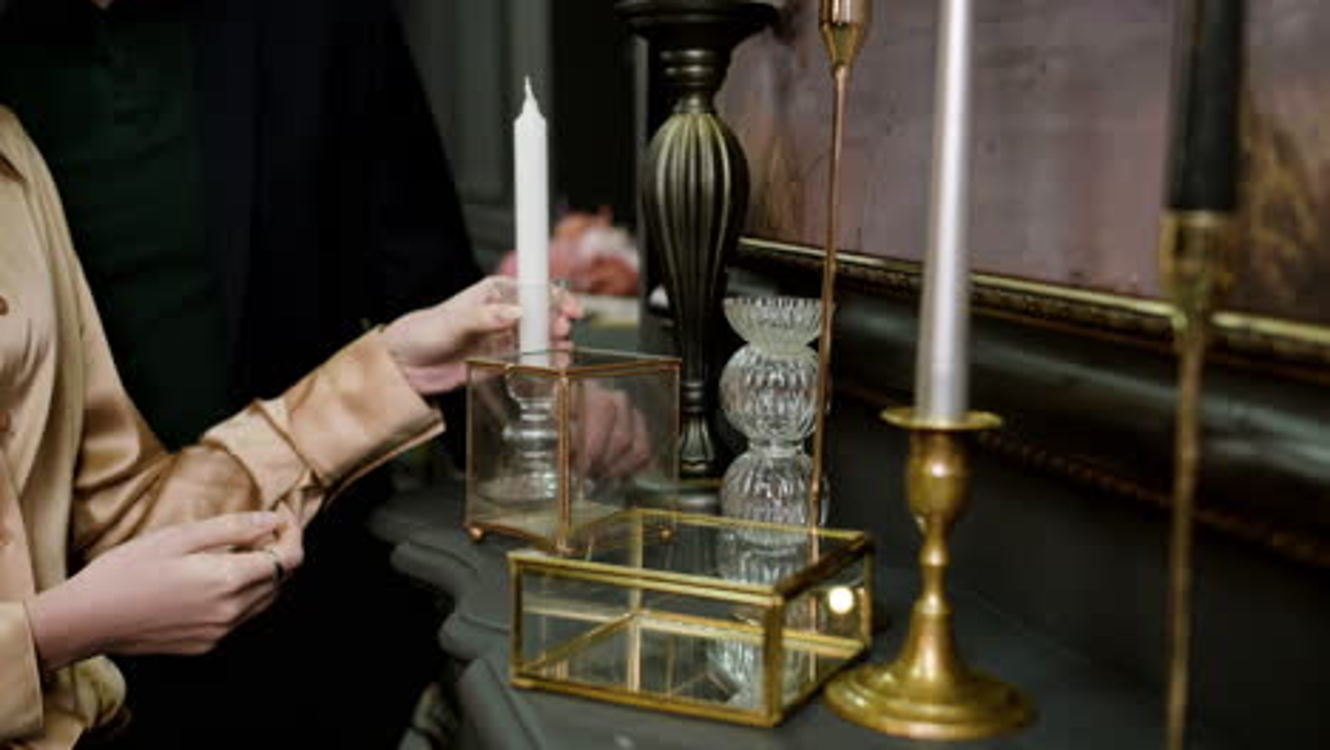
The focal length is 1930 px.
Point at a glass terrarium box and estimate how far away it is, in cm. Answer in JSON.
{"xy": [691, 615], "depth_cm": 98.7}
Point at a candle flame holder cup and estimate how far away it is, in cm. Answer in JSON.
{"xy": [930, 637], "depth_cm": 89.5}
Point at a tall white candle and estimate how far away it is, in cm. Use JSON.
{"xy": [532, 223], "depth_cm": 114.7}
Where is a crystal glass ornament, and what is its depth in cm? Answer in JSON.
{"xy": [765, 467], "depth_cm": 109.4}
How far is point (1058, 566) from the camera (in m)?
1.04
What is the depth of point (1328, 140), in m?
0.85
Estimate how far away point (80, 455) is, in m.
1.38
